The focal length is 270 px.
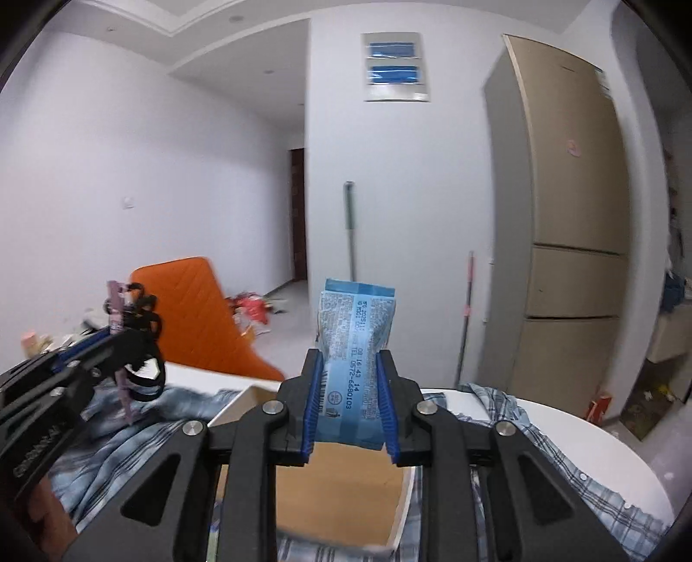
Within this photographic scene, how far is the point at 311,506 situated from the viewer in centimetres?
20.5

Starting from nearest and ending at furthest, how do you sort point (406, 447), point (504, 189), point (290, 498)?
point (406, 447) < point (290, 498) < point (504, 189)

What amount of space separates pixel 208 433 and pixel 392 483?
259 mm

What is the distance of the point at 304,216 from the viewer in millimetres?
4010

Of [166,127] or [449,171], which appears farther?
[166,127]

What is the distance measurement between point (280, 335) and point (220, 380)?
6.613 ft

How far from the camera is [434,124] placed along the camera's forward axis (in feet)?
3.54

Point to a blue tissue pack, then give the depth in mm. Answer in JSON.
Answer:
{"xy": [355, 346], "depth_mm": 115}

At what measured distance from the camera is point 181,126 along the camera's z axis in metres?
1.65

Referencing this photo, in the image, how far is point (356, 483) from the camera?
9.28 inches

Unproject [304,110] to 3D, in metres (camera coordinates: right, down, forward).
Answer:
(-0.521, -2.293, 2.821)

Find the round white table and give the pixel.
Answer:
[606,437]

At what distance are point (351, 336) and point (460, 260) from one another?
4.110ft

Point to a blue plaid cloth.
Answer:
[540,440]

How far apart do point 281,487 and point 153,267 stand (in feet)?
2.73

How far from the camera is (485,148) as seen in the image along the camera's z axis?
1050mm

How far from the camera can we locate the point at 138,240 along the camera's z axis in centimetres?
145.5

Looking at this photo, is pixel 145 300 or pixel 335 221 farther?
pixel 335 221

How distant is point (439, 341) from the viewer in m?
1.35

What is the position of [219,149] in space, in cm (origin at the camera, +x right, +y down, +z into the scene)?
(-128.1, -142.2, 222.8)
